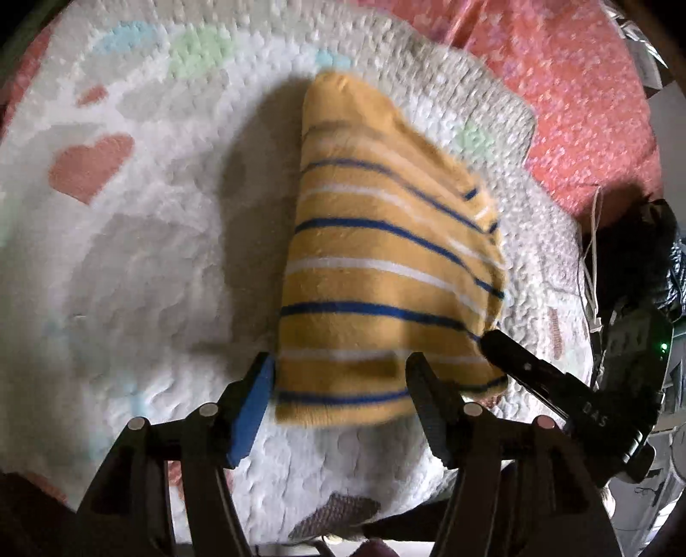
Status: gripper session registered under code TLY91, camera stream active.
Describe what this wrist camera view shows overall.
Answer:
A yellow cloth item with navy and white stripes lies folded on a pale quilted cover decorated with hearts and pastel patches. Black gripper parts reach in from the bottom of the view. A reddish patterned fabric and some cables and equipment are visible along the right side.
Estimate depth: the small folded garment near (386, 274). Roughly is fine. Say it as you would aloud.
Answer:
five inches
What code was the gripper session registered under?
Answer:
The gripper session was registered under code TLY91.
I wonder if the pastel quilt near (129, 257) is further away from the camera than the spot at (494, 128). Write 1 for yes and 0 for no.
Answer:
0
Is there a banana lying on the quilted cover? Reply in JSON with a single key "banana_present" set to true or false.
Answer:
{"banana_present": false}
